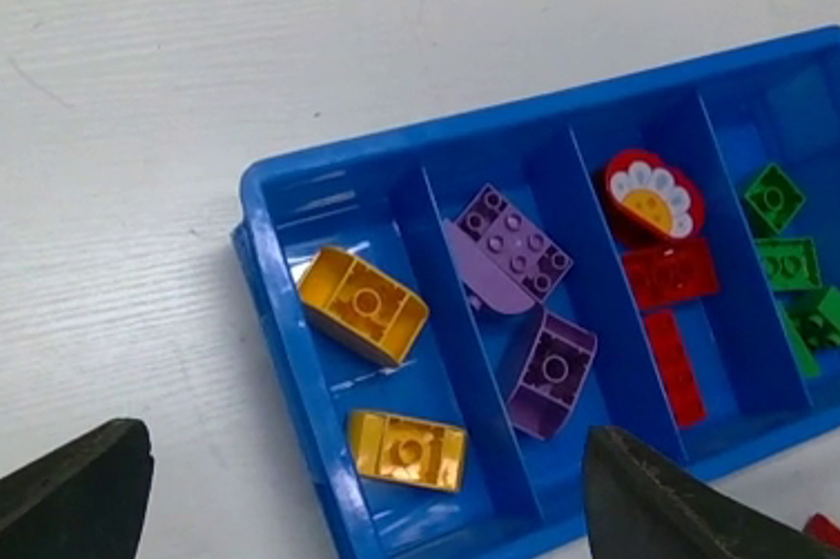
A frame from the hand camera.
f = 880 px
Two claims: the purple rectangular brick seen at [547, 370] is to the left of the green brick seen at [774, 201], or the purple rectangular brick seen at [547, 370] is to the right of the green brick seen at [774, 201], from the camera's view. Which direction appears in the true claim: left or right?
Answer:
left
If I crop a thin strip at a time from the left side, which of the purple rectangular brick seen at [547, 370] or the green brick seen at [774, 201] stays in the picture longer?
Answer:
the green brick
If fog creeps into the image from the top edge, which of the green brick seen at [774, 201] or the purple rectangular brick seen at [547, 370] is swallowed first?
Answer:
the green brick
